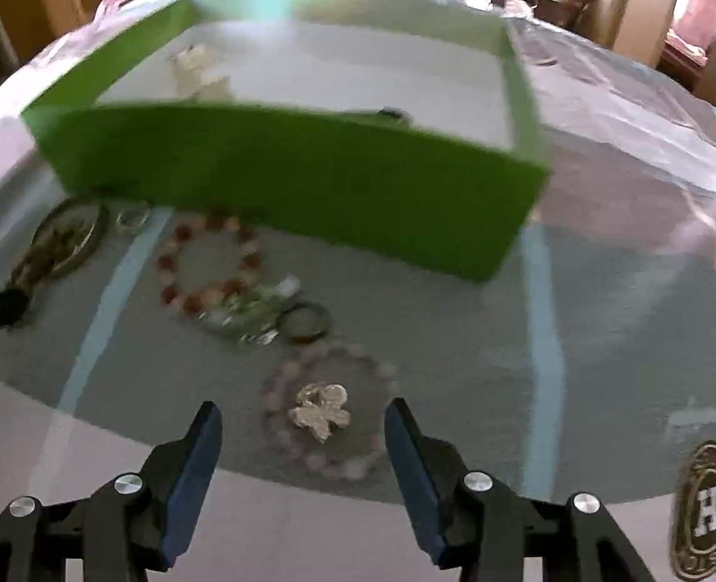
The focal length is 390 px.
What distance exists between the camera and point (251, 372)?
0.488ft

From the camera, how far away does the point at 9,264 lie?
166 millimetres

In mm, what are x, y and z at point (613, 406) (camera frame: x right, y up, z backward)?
(126, -52, -150)

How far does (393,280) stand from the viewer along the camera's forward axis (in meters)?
0.177

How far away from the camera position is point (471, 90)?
0.278 metres

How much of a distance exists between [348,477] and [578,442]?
103 millimetres

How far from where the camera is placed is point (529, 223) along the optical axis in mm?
206

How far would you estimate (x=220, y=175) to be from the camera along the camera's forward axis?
0.533ft

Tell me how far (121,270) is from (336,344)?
0.117 meters

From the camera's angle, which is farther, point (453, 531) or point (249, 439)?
point (249, 439)

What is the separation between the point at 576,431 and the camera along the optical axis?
0.471 feet

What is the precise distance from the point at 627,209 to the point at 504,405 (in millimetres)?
191

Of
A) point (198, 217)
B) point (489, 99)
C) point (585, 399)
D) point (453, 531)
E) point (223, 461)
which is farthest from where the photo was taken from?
point (489, 99)

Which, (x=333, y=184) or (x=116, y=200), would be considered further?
(x=116, y=200)

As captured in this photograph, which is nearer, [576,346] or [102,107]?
[102,107]

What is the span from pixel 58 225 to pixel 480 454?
0.856 feet

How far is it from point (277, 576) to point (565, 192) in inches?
10.36

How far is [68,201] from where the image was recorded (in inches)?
7.51

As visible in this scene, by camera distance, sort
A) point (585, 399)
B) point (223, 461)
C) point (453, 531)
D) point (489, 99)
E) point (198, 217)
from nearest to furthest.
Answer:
point (453, 531) < point (223, 461) < point (585, 399) < point (198, 217) < point (489, 99)

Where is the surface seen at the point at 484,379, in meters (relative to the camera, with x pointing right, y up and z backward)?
(0.054, -0.036, -0.154)

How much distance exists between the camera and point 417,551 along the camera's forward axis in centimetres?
11.6

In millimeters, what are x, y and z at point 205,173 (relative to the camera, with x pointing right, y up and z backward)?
(-69, 56, -163)

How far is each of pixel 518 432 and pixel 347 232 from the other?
116 mm
